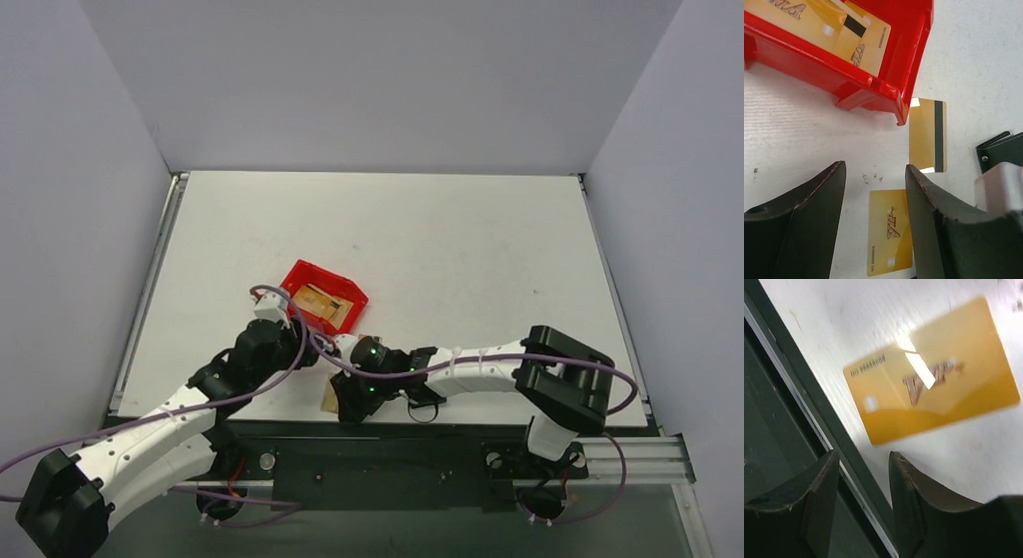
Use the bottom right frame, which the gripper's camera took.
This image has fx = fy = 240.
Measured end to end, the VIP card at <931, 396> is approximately 85 mm.
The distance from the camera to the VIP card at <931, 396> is 131 mm.
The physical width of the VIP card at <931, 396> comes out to 53 mm.
